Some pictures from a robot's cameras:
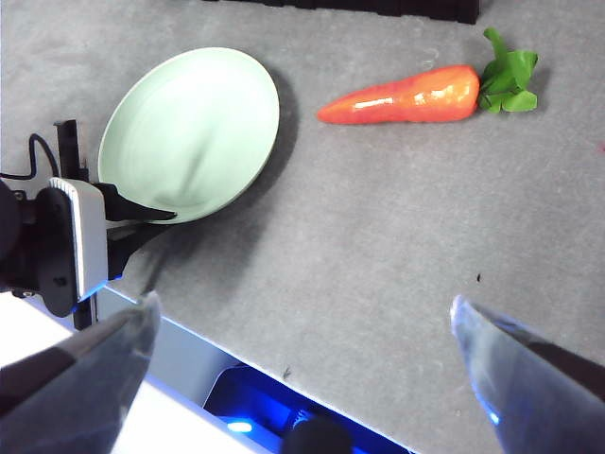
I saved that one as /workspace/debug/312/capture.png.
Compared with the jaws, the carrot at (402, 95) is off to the right.
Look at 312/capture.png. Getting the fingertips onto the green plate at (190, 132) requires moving 4.9in to the left, 0.0in up and 13.4in forward.
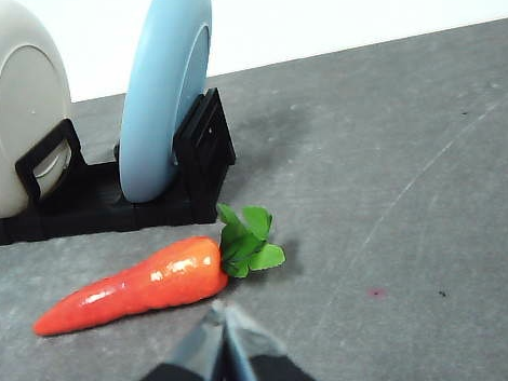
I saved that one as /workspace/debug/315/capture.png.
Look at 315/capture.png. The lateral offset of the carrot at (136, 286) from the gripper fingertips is 2.3in to the left.
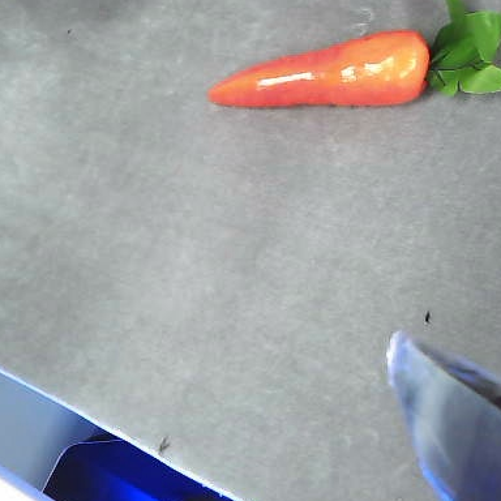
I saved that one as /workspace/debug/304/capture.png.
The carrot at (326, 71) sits 10.6in from the gripper's fingertips.
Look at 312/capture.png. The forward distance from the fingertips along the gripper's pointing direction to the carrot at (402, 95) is 9.8in.
